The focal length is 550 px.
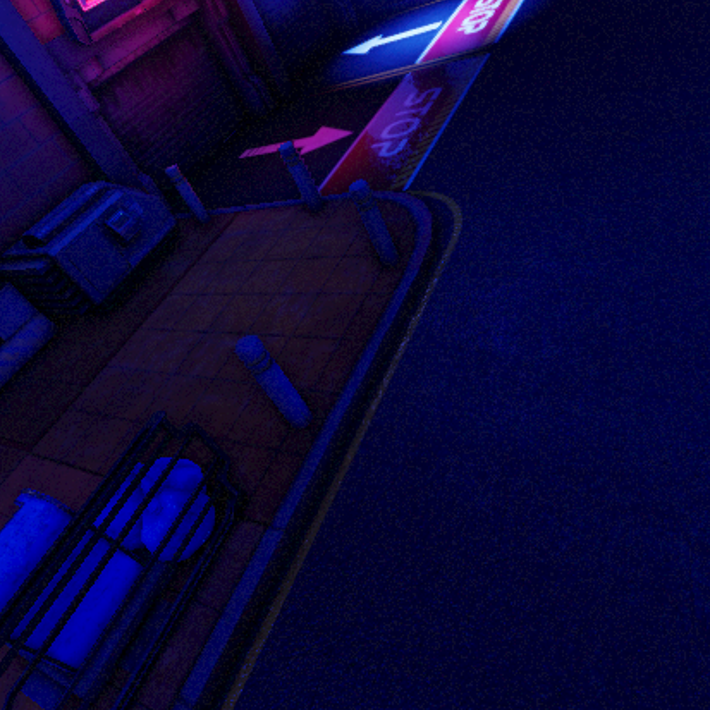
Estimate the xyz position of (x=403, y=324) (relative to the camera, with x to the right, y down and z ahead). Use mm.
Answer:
(520, -349, 5913)

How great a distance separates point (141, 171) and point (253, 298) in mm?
5877

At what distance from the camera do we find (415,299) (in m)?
6.11

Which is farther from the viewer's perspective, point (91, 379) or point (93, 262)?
point (93, 262)

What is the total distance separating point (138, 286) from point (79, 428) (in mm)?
2911

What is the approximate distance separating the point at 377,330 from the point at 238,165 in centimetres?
740

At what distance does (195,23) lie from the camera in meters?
11.9

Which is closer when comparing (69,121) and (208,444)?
(208,444)

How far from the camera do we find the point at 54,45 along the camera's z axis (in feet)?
29.1

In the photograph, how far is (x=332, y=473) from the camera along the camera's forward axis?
4.93 metres

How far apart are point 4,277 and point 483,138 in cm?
753

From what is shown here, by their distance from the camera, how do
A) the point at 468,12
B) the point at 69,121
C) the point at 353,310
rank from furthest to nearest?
the point at 468,12
the point at 69,121
the point at 353,310

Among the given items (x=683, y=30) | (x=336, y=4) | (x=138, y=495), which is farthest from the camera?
(x=336, y=4)

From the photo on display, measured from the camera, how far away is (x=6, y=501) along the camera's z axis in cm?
621

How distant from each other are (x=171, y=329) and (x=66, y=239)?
2099 mm

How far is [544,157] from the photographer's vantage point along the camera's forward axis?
709 centimetres

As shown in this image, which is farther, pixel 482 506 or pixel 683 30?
pixel 683 30

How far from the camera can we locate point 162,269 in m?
8.85

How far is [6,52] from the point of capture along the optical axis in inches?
324

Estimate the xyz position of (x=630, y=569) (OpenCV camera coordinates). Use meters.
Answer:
(1.72, 1.33, 3.49)

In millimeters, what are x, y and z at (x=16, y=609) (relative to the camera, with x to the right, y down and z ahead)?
(-1957, 1459, 3304)

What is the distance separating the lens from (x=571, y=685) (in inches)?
127

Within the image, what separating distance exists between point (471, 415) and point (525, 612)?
1629 millimetres
